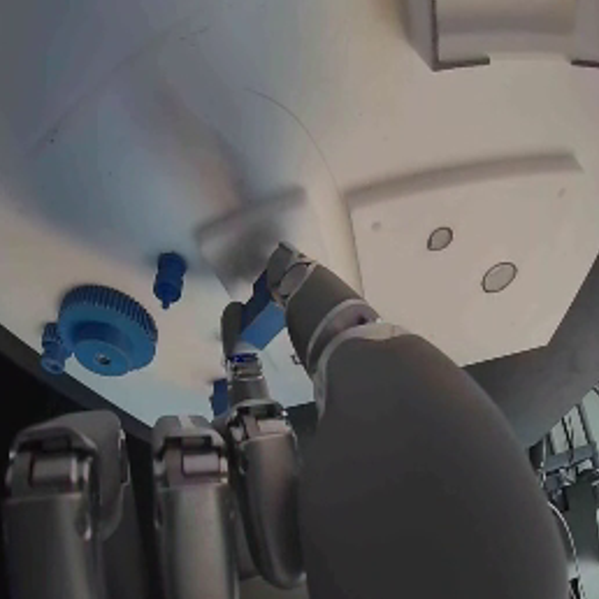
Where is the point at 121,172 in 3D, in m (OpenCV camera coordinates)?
(-0.073, -0.045, 0.118)

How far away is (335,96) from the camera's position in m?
0.110

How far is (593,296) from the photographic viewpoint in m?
0.200

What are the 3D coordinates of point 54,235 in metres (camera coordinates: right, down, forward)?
(-0.122, -0.032, 0.131)

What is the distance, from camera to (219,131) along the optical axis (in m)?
0.115

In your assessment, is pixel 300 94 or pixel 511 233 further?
pixel 511 233

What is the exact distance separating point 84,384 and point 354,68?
0.263 meters

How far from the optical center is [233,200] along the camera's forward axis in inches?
5.35

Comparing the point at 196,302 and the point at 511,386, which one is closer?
the point at 196,302

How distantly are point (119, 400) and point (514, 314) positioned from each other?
324 mm

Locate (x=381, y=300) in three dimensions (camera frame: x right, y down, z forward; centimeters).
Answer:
(4.6, 0.0, 17.3)

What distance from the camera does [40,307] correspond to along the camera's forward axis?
16.0 cm

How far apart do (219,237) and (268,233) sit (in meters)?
0.022

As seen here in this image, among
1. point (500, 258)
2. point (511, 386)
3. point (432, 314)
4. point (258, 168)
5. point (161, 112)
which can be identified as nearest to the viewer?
point (161, 112)

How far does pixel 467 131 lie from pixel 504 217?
0.139ft

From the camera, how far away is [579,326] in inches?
8.93

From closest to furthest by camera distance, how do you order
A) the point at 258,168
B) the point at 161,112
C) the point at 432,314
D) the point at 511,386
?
the point at 161,112
the point at 258,168
the point at 432,314
the point at 511,386

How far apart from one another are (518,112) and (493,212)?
0.040 m

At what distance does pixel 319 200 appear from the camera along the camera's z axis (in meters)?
0.139

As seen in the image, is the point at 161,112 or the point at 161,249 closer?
the point at 161,112

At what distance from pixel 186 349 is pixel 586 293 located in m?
0.319

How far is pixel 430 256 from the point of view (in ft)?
0.500

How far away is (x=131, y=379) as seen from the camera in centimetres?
22.7
